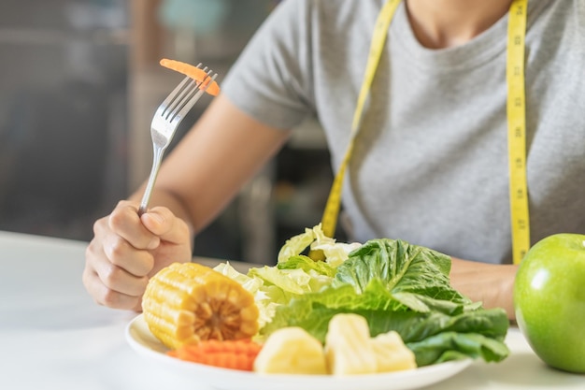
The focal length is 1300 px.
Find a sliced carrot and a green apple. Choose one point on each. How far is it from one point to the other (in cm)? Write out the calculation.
Sliced carrot: pixel (221, 353), depth ~ 74.7 cm
Green apple: pixel (553, 300), depth ~ 79.0 cm
Offset across the image ~ 20.2 cm
Depth offset = 79.0 - 74.7 = 4.3 cm
Distance = sqrt(offset across the image**2 + depth offset**2) = sqrt(20.2**2 + 4.3**2) = 20.7 cm
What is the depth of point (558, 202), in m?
1.211
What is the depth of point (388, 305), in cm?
77.9
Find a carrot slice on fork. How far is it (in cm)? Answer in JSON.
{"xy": [192, 74], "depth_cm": 90.4}
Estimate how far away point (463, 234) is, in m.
1.259
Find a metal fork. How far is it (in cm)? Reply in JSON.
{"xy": [172, 122], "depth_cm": 93.1}
